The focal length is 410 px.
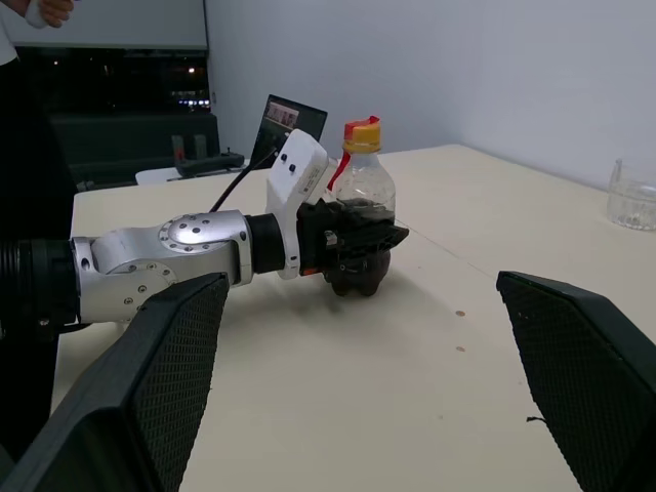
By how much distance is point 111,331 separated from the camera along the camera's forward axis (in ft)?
1.075

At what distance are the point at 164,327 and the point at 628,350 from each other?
0.075 metres

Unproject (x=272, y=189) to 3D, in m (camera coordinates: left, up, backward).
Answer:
(0.043, 0.044, -0.330)

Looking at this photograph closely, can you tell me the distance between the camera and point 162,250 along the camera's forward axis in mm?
279

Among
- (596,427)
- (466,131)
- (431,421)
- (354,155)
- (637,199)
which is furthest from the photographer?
(466,131)

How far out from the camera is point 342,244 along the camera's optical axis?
33.9 centimetres

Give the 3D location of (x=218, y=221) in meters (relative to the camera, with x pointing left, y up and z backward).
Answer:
(0.081, 0.016, -0.311)

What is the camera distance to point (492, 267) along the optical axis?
44.1 cm

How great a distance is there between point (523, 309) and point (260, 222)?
9.98 inches

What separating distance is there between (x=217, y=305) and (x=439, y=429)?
215 mm

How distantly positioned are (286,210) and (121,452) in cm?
26.2

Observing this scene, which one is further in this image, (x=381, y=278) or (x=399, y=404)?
(x=381, y=278)

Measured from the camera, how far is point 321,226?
13.18 inches

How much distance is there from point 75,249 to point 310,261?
0.170 meters

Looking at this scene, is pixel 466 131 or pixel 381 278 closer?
pixel 381 278

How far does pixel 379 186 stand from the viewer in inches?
14.85

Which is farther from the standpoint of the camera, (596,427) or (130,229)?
(130,229)

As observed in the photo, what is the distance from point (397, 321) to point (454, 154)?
23.22 inches

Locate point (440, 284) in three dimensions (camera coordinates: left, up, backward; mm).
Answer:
(-114, -41, -408)

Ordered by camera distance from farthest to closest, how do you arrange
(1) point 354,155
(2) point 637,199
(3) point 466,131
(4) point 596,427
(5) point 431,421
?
1. (3) point 466,131
2. (2) point 637,199
3. (1) point 354,155
4. (5) point 431,421
5. (4) point 596,427

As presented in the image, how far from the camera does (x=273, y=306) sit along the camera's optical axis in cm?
36.4

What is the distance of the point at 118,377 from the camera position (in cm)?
5.9

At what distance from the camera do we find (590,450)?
0.227 feet
